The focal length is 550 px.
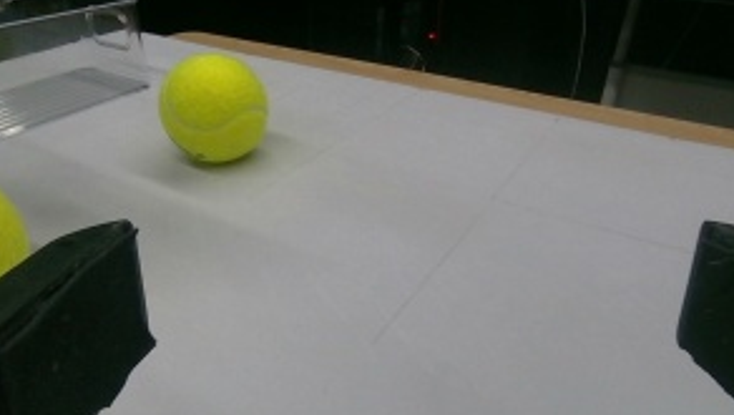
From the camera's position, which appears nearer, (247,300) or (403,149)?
(247,300)

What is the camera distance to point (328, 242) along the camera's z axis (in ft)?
0.91

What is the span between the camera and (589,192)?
325 millimetres

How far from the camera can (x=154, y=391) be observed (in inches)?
7.62

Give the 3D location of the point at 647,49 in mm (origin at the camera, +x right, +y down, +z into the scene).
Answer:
(732, -413, 1436)

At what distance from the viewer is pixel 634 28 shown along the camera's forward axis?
4.681ft

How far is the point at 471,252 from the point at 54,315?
22.5 centimetres

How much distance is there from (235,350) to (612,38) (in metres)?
1.45

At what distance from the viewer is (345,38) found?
59.43 inches

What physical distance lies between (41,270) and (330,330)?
6.37 inches

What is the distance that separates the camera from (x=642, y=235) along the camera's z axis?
11.26 inches

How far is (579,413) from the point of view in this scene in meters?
0.19

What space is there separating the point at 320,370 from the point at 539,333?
0.09m

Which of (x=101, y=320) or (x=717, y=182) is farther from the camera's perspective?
(x=717, y=182)

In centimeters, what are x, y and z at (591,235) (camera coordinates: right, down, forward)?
(11.8, 1.5, 28.5)

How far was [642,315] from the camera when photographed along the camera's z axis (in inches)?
9.17

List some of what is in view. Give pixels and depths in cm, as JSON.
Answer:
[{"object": "tray", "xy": [23, 51], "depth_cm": 37.4}]

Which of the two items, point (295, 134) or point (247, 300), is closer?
point (247, 300)
